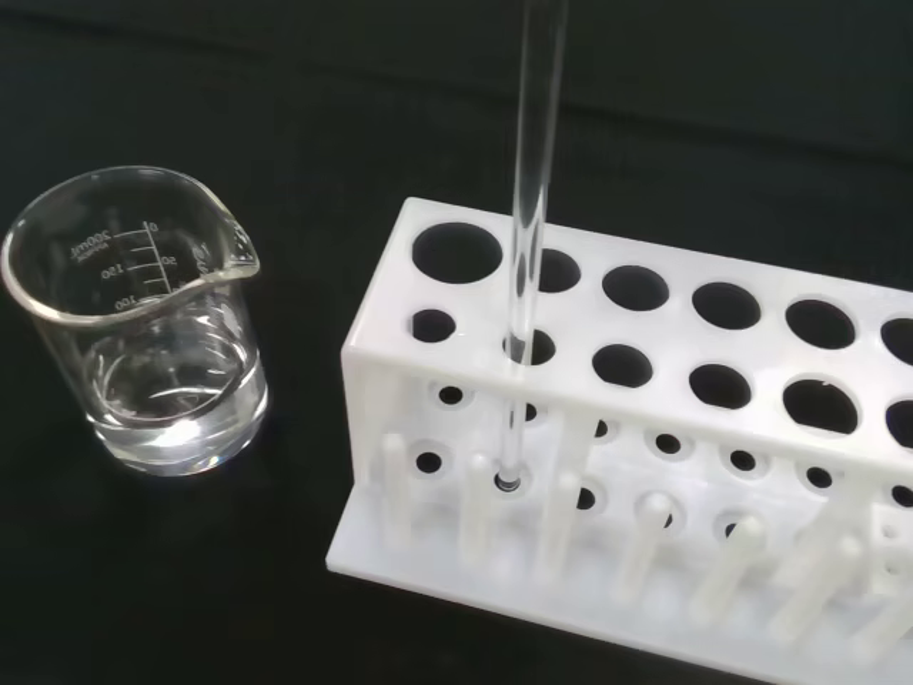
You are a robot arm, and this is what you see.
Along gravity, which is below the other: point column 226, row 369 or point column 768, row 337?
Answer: point column 226, row 369
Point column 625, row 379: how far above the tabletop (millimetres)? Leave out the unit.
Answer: 82
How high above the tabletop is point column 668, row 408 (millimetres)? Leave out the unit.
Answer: 89
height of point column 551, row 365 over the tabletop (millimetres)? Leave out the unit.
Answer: 88
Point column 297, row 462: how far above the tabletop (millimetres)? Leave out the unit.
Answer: 0
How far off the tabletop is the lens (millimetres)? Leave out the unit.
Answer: 293
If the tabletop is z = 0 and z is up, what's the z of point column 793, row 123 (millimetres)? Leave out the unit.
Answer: 0
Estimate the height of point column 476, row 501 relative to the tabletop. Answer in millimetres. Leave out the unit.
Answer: 43
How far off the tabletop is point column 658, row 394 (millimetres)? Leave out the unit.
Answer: 89
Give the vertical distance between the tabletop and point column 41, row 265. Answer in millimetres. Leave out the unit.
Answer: 85
